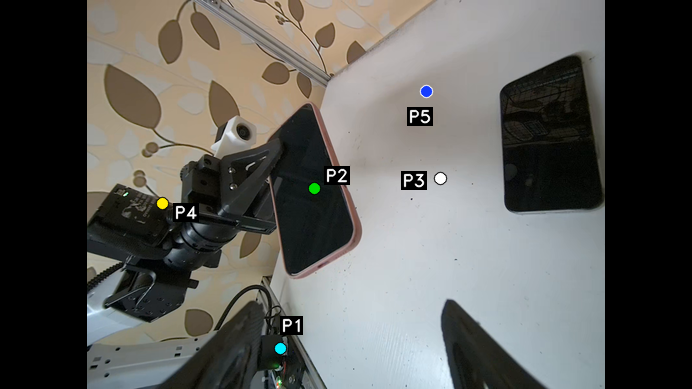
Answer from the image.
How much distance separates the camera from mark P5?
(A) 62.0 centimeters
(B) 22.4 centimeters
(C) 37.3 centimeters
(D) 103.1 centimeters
(C)

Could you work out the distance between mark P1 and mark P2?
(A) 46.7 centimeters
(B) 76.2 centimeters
(A)

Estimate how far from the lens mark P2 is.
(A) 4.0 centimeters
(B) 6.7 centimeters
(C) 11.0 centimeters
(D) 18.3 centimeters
(D)

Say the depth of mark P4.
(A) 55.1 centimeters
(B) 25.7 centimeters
(B)

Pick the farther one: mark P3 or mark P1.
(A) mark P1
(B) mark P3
(A)

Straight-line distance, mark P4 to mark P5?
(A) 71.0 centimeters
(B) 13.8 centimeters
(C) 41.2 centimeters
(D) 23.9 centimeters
(C)

